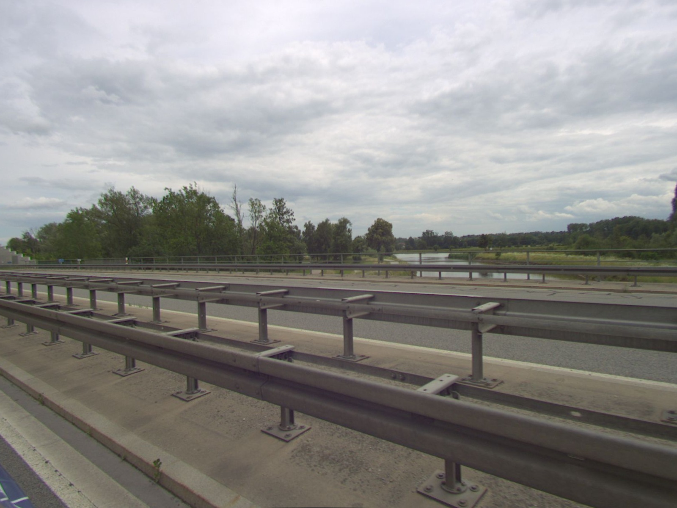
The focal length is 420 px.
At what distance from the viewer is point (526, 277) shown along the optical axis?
54.7 feet

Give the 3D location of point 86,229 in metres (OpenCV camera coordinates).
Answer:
(-44.28, -4.16, 72.17)

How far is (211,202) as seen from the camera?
203 feet

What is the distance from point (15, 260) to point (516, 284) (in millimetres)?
82179

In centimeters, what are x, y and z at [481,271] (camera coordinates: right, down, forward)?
(551, 68, 1656)

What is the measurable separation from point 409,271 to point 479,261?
2887mm

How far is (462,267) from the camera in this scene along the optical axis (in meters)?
17.0

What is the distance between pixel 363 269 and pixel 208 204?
1866 inches

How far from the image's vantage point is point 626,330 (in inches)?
111

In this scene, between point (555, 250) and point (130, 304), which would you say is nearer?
point (130, 304)

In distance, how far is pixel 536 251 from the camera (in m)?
16.5

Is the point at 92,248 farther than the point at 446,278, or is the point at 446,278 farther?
the point at 92,248

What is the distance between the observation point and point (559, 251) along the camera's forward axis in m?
16.0

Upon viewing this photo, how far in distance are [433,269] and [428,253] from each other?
1542 millimetres

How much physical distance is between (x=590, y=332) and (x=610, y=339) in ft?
1.25

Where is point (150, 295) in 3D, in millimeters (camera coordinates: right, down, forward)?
(-3428, 731, 7550)

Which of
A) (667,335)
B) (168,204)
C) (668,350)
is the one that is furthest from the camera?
(168,204)

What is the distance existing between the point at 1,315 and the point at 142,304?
327 centimetres

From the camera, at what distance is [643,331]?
2756 mm

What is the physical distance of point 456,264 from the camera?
56.2ft

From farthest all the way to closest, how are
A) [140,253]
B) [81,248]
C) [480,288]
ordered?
[140,253] > [81,248] > [480,288]

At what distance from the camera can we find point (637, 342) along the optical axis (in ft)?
10.2
